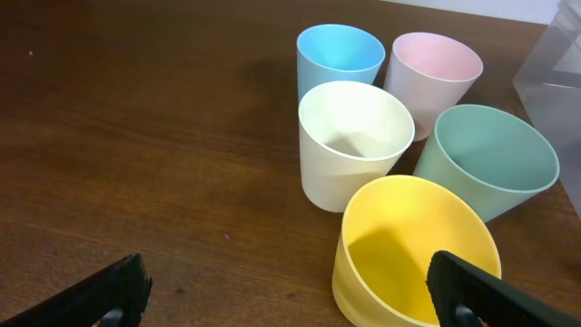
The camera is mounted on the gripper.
Tell me the name of whichever is closer to the gripper's fingertips, the pink cup at (438,66) or the teal cup at (488,158).
teal cup
Which item is farther from the fingertips of the robot's gripper, the yellow cup at (408,219) or the blue cup at (339,51)?
blue cup
